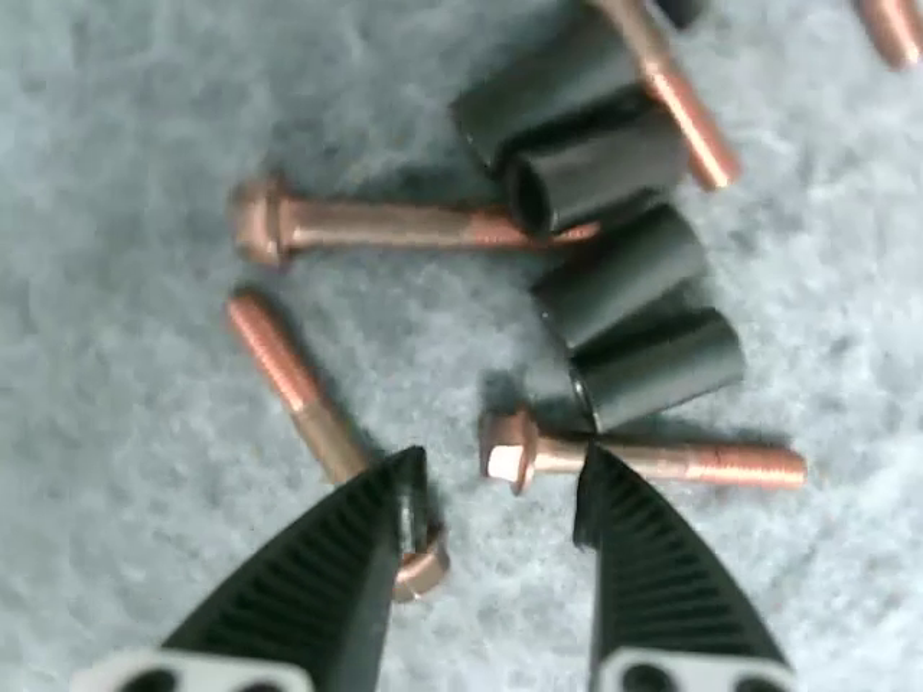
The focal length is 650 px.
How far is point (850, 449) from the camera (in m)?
0.153
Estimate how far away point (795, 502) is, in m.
0.154
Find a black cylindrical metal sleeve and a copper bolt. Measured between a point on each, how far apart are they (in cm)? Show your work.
Black cylindrical metal sleeve: pixel (639, 382), depth ≈ 13.3 cm
Copper bolt: pixel (517, 453), depth ≈ 13.4 cm
Offset across the image ≈ 2.9 cm
Depth offset = 13.4 − 13.3 = 0.1 cm
Total distance = √(offset across the image² + depth offset²) = √(2.9² + 0.1²) = 2.9 cm
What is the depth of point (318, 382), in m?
0.141
